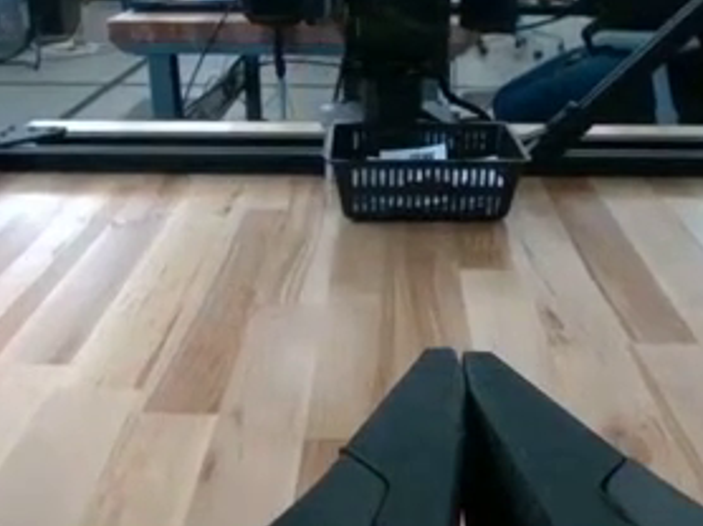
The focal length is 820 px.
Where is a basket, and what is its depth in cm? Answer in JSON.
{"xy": [415, 188], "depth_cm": 68.2}
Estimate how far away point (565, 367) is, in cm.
46.3
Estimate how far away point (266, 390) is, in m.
0.44
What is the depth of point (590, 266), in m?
0.60
